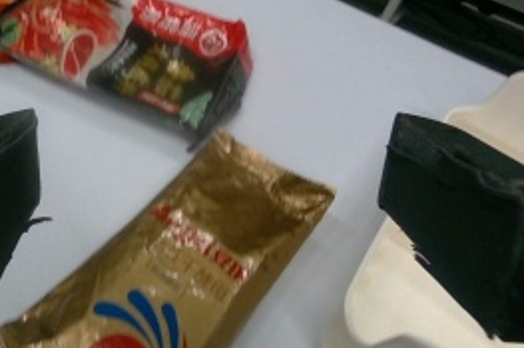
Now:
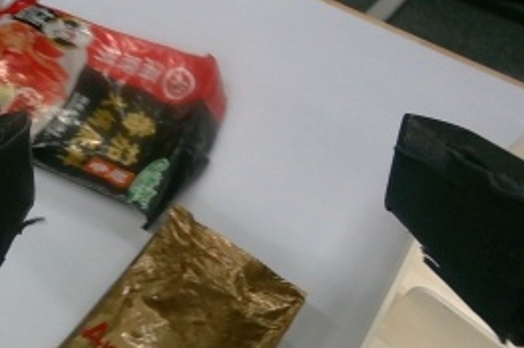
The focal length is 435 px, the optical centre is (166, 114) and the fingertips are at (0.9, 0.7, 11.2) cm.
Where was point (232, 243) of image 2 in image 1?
[267, 160]
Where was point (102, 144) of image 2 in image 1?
[150, 82]
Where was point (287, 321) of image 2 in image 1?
[319, 215]
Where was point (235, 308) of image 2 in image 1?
[274, 207]
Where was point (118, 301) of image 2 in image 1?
[179, 190]
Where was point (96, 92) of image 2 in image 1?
[142, 42]
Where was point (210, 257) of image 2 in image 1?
[248, 170]
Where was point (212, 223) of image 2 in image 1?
[249, 146]
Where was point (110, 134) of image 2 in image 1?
[157, 75]
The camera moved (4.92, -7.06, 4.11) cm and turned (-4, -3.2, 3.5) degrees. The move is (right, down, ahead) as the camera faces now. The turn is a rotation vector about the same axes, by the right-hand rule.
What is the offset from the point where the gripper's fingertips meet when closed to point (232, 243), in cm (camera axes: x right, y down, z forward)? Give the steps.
Match in image 1: (267, 160)
Lens distortion: small
Without the rotation = (267, 160) rotated by (4, 3.2, -3.5) degrees = (294, 123)
Disparity in y = 123 - 243 = -120 px
Pixels from centre = 123 - 114 = 9 px
Depth = (focal length · move down - pixels from centre · move ahead) / disparity = (435 · (-7.06) - 9 · 4.11) / (-120) = (-3071.1 - 36.99) / (-120) = -3108.09 / (-120) = 25.9 cm
Right of the camera = (x - centre x) · depth / focal length = (232 - 166) · 25.9 / 435 = 3.9 cm
Down from the camera = (y - centre y) · depth / focal length = (243 - 114) · 25.9 / 435 = 7.7 cm
Offset = (right, down, depth) - fingertips = (3.9, 7.7, 25.9) - (0.9, 0.7, 11.2) = (3.0, 7.0, 14.7) cm
Between the fingers? no
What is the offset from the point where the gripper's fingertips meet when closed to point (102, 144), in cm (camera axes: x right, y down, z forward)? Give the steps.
Match in image 1: (150, 82)
Lens distortion: small
Without the rotation = (150, 82) rotated by (4, 3.2, -3.5) degrees = (171, 52)
Disparity in y = 52 - 144 = -92 px
Pixels from centre = 52 - 114 = -62 px
Depth = (focal length · move down - pixels from centre · move ahead) / disparity = (435 · (-7.06) - (-62) · 4.11) / (-92) = (-3071.1 - (-254.82)) / (-92) = -2816.28 / (-92) = 30.6 cm
Right of the camera = (x - centre x) · depth / focal length = (102 - 166) · 30.6 / 435 = -4.5 cm
Down from the camera = (y - centre y) · depth / focal length = (144 - 114) · 30.6 / 435 = 2.1 cm
Offset = (right, down, depth) - fingertips = (-4.5, 2.1, 30.6) - (0.9, 0.7, 11.2) = (-5.4, 1.4, 19.4) cm
Between the fingers? no
